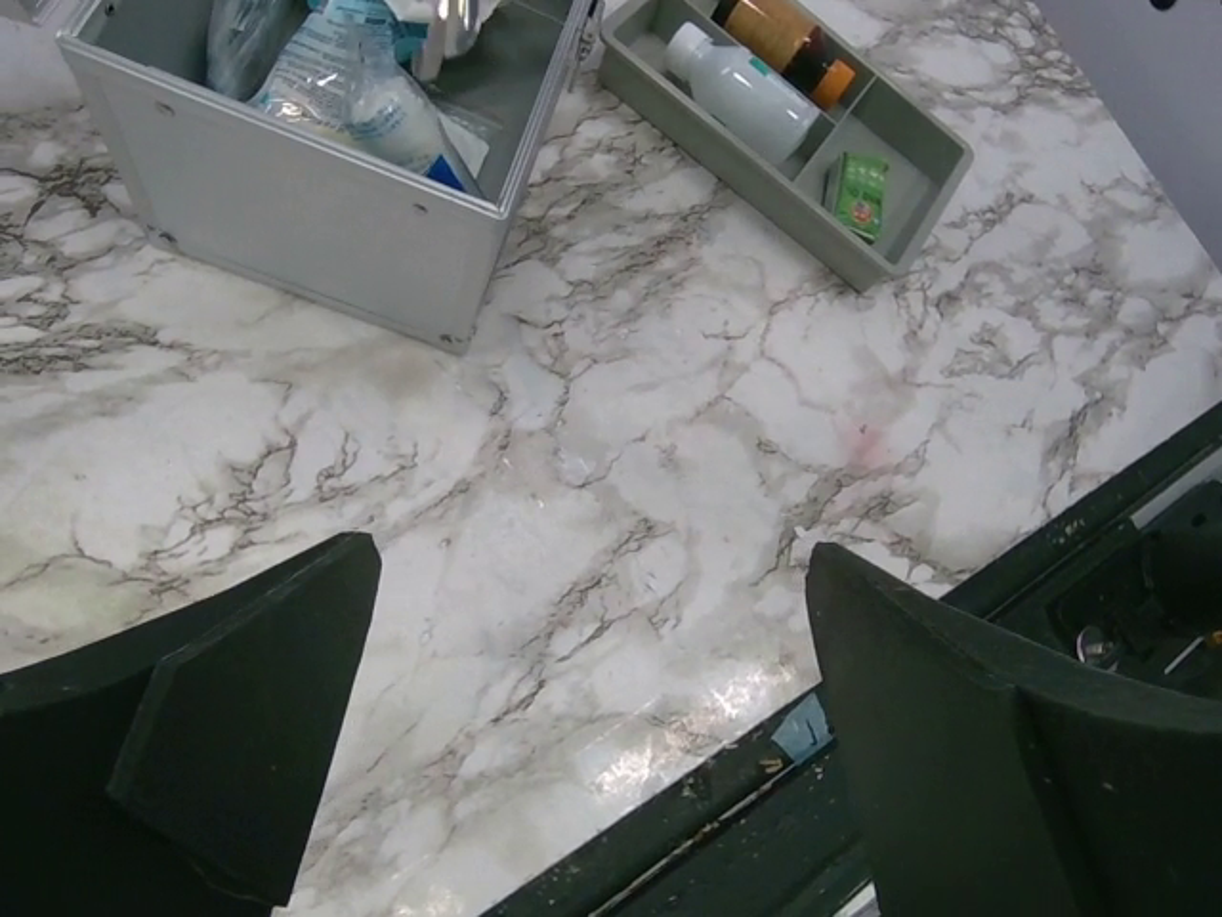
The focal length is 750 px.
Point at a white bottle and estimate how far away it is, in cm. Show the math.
Position in the image: (739, 90)
Edges: (674, 37), (801, 141)
Size in pixels = sqrt((801 - 674)^2 + (141 - 37)^2) = 164 px
Actual size: about 10.1 cm
Depth = focal length * actual size / size in pixels = 750 * 10.1 / 164 = 46.2 cm
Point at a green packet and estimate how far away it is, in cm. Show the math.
Position in the image: (854, 190)
Edges: (826, 194), (883, 201)
Size in pixels = sqrt((883 - 826)^2 + (201 - 194)^2) = 57 px
Actual size: about 3.7 cm
Depth = focal length * actual size / size in pixels = 750 * 3.7 / 57 = 48.7 cm
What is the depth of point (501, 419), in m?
0.381
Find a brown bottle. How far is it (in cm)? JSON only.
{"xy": [778, 29], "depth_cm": 47.5}
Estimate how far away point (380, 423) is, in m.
0.362
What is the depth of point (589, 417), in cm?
39.7
